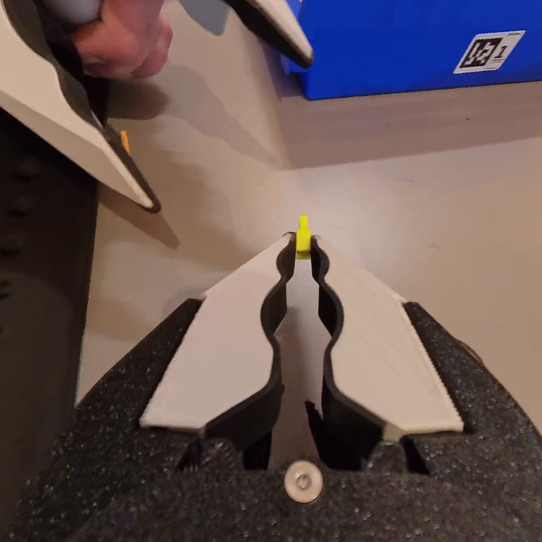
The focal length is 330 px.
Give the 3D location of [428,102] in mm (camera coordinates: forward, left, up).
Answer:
(246, -126, 133)

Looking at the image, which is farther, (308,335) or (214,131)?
(214,131)

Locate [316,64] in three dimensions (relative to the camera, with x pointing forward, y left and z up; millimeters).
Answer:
(211, -32, 135)

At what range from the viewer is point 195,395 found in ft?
0.232

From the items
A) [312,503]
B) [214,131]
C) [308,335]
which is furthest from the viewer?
[214,131]

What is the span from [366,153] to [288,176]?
0.060m

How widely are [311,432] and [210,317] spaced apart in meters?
0.098

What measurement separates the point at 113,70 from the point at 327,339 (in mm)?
190

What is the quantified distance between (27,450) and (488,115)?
0.347 metres

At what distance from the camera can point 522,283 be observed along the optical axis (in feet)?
0.608

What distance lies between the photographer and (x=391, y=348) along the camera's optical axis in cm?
7.7

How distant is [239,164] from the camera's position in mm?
218

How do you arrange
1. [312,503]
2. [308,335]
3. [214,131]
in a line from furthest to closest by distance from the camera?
[214,131]
[308,335]
[312,503]

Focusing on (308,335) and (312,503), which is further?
(308,335)

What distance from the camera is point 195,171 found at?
0.706 feet

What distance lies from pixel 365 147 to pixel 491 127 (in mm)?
107

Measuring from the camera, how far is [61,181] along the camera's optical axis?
0.190m

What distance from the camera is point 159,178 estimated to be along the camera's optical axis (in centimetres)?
21.2

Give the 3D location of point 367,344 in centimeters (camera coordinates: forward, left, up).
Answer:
(7.9, -2.5, -1.8)

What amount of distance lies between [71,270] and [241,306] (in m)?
0.122

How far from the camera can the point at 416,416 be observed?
0.203 ft

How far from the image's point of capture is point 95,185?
0.203 metres
